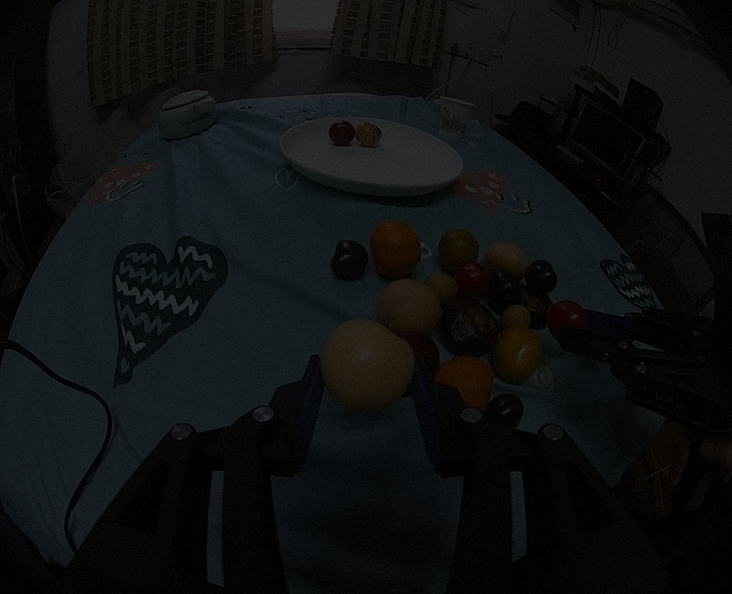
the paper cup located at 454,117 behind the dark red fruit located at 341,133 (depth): 9.9 centimeters
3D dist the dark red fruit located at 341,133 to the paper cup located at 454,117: 26.5 centimeters
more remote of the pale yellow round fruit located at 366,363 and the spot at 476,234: the spot at 476,234
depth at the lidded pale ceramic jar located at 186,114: 39.3 centimeters
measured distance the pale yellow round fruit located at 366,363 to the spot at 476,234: 24.3 centimeters
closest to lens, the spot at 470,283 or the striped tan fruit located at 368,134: the spot at 470,283
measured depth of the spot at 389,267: 22.0 centimeters
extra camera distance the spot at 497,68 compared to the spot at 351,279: 73.9 centimeters
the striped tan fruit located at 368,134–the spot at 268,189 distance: 18.4 centimeters
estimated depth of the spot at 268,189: 30.7 centimeters
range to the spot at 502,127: 118.9 centimeters
